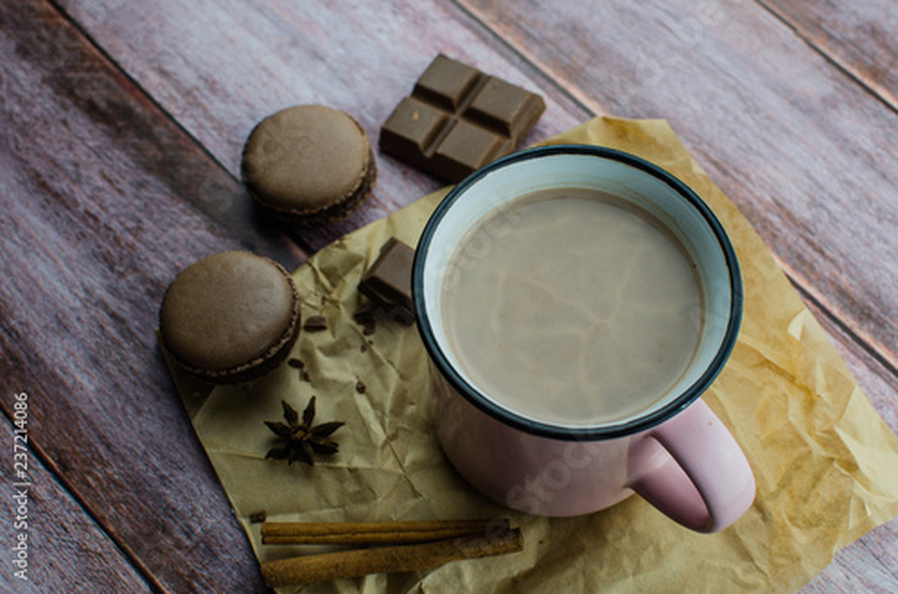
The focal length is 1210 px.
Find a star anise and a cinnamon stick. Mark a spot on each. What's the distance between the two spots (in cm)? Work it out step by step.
Star anise: pixel (302, 436), depth ≈ 38.5 cm
Cinnamon stick: pixel (387, 559), depth ≈ 37.4 cm
Offset across the image ≈ 4.6 cm
Depth offset = 38.5 - 37.4 = 1.1 cm
Distance = sqrt(offset across the image^2 + depth offset^2) = sqrt(4.6^2 + 1.1^2) = 4.7 cm
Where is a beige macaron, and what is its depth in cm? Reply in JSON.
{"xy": [230, 316], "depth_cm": 39.0}
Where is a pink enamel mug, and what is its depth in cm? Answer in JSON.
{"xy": [588, 447], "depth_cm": 32.0}
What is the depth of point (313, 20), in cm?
45.6
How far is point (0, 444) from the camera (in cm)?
39.4
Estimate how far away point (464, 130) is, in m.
0.429
